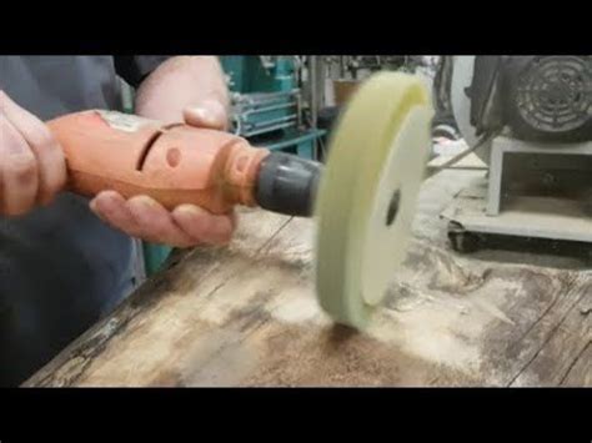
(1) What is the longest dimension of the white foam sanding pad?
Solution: Roughly 16.6 centimeters
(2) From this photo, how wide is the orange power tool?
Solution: Roughly 6.0 centimeters
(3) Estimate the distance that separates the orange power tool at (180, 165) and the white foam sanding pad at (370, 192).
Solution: Roughly 15.1 centimeters
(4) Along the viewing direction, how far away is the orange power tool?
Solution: Roughly 65.2 centimeters
